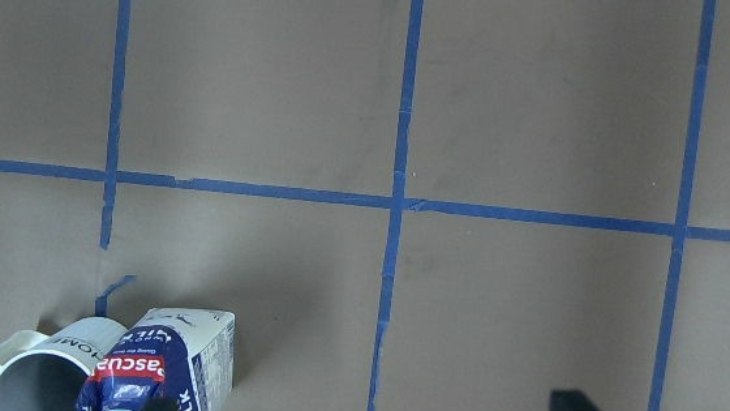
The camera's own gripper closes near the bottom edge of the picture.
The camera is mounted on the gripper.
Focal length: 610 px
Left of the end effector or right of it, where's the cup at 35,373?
Left, that's it.
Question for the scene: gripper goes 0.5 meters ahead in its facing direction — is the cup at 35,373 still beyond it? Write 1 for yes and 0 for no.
0
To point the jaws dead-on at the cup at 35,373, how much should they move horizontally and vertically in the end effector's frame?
It's 0.238 meters to the left and 0.127 meters down in the gripper's frame.
